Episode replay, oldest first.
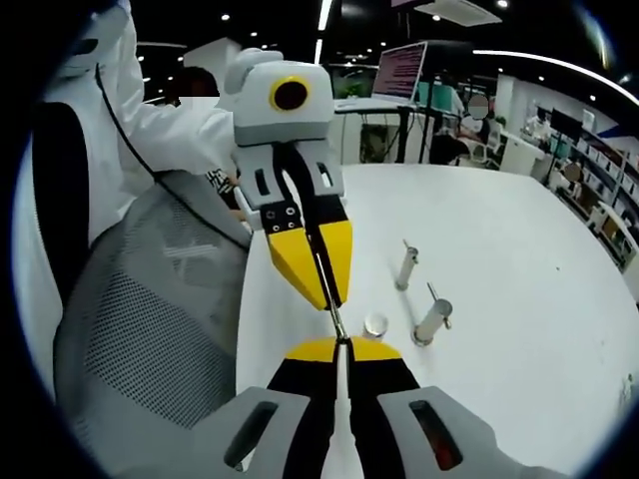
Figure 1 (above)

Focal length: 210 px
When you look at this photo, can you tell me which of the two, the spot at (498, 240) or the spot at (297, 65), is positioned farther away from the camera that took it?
the spot at (498, 240)
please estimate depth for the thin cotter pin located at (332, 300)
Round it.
about 11 centimetres
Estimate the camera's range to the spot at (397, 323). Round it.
about 22 centimetres
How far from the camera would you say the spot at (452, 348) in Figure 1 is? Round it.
about 19 centimetres
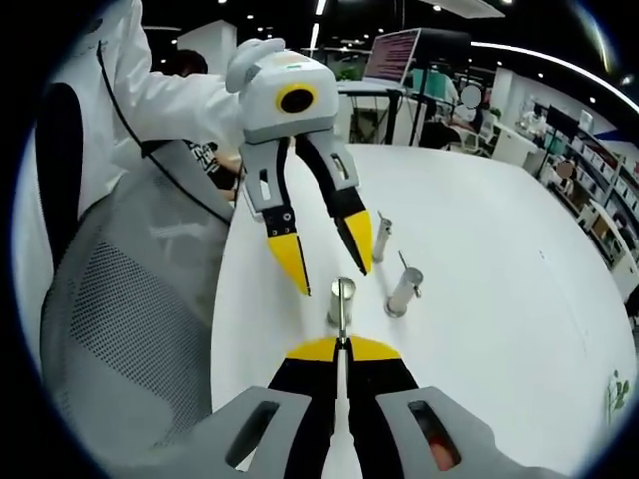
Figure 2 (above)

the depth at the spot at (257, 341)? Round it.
about 19 centimetres
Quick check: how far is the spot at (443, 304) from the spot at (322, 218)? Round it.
about 21 centimetres
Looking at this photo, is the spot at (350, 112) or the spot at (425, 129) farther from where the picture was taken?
the spot at (425, 129)
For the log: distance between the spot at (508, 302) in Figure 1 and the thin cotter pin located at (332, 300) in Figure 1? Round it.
about 28 centimetres
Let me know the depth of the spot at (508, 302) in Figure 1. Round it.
about 22 centimetres
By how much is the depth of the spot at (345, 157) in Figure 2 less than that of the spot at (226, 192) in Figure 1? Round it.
60 centimetres
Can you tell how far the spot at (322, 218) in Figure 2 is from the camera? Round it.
about 32 centimetres
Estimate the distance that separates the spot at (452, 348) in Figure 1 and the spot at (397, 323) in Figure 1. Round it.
about 7 centimetres
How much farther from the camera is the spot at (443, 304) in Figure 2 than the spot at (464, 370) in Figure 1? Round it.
6 centimetres
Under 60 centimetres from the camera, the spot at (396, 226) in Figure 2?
yes
